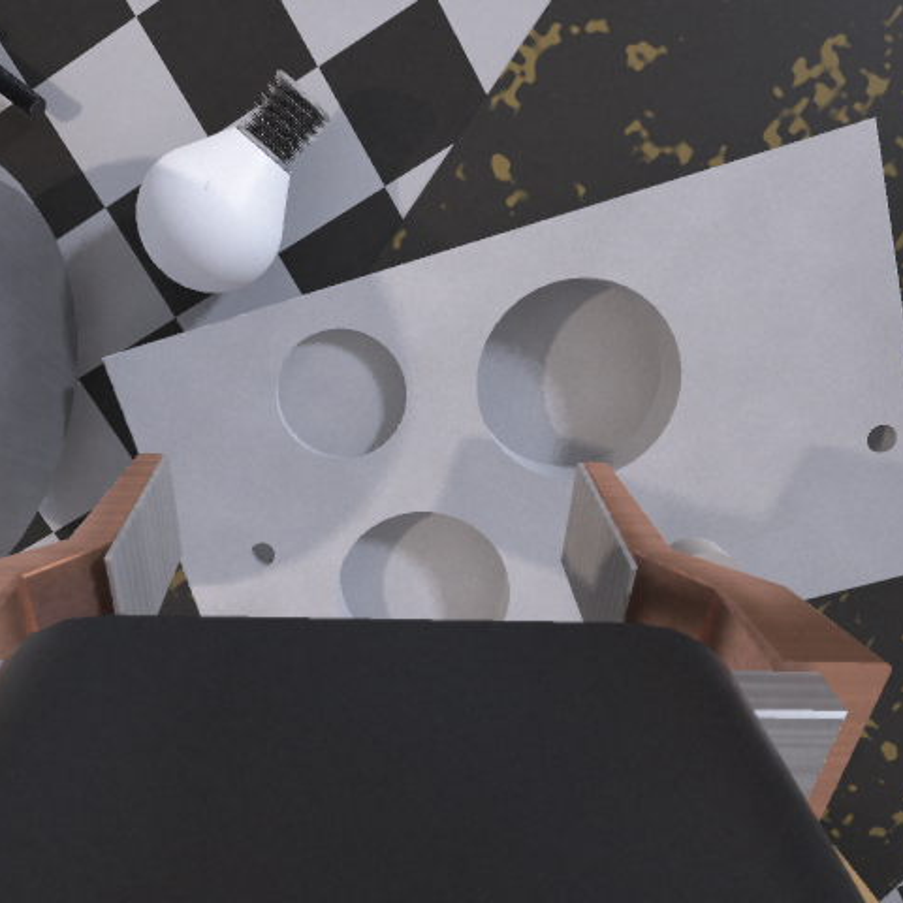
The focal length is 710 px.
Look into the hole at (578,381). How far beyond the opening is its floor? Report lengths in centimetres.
1.3 cm

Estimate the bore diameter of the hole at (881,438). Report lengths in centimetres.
0.6 cm

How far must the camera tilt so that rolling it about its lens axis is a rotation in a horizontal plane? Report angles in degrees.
13 degrees

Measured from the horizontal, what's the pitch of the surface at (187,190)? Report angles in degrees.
16 degrees

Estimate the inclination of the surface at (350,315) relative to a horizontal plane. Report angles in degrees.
0 degrees

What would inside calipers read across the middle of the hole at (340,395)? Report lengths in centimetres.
2.8 cm

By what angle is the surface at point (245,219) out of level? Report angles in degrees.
42 degrees

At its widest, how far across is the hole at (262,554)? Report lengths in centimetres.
0.6 cm

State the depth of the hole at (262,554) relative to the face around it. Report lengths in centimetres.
0.3 cm

